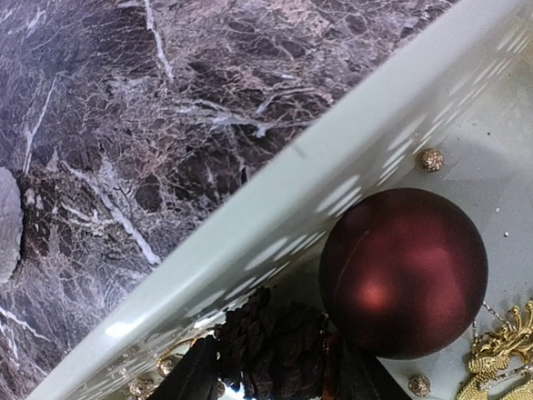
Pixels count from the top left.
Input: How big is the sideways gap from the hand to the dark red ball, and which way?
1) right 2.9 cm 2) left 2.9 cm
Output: 1)
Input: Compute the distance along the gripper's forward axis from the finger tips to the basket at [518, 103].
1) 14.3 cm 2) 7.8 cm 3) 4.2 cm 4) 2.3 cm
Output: 3)
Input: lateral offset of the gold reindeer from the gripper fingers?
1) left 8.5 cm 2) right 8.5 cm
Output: 2)
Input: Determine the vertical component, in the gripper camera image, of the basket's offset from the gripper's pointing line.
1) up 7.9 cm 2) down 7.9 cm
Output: 1)
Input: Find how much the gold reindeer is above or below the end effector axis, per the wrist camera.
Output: down 0.7 cm
